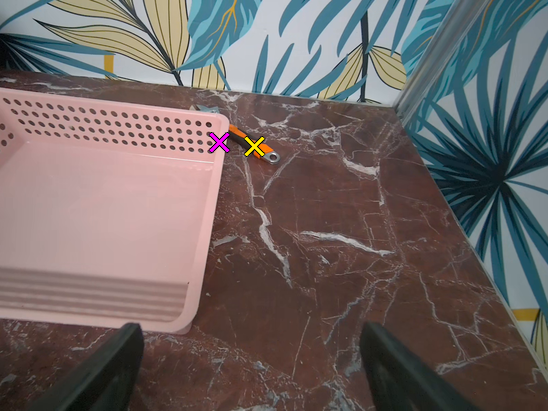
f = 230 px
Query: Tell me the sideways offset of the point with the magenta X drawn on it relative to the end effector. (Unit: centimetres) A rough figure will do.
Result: left: 4
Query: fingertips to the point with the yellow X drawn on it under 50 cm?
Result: yes
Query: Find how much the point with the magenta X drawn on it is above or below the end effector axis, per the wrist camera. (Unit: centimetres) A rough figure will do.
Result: up: 2
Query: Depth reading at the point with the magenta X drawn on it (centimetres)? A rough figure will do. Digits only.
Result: 29
